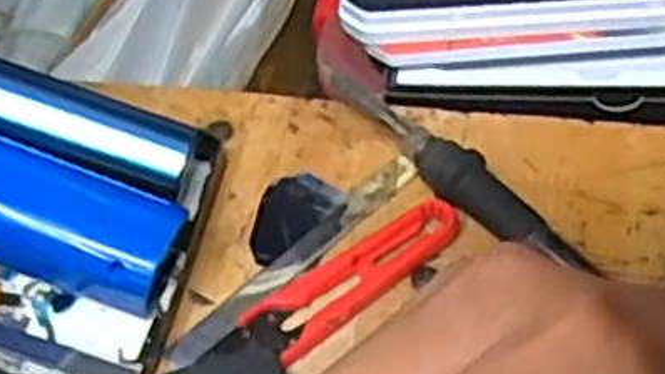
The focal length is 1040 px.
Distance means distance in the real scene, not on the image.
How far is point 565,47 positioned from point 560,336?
24.7cm

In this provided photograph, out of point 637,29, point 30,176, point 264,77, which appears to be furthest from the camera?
point 264,77

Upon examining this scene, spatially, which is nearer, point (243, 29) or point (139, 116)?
point (139, 116)

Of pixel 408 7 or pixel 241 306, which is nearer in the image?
pixel 241 306

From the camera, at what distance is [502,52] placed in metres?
0.42

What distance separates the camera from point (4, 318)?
372 millimetres

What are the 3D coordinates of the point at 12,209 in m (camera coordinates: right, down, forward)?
(-0.098, 0.007, 0.347)

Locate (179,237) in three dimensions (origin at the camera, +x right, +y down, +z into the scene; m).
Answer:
(-0.050, 0.017, 0.360)

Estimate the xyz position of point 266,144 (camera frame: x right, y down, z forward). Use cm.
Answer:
(-2.5, -1.7, 41.4)

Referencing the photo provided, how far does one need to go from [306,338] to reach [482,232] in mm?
74

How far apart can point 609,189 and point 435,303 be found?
0.633 feet

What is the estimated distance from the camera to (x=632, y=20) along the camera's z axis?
404mm

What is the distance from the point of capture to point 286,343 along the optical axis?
1.170 ft

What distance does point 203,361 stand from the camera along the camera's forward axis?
0.35 m

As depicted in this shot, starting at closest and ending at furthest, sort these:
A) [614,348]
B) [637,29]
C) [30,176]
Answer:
[614,348]
[30,176]
[637,29]

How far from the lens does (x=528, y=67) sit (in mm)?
424

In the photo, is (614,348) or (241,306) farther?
(241,306)

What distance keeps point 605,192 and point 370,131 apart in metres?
0.10

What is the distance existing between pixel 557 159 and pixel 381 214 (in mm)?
72

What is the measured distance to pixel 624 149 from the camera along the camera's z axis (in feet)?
1.30

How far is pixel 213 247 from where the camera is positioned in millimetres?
387

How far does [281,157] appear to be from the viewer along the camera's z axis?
0.41 m

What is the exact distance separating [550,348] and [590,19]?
0.25m
